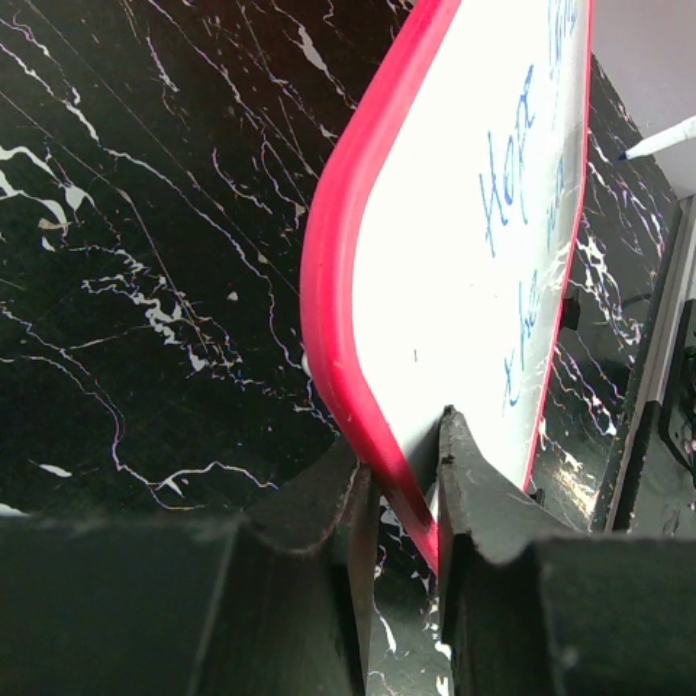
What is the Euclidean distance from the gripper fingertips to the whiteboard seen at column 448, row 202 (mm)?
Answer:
59 millimetres.
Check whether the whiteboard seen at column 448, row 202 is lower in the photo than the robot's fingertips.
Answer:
No.
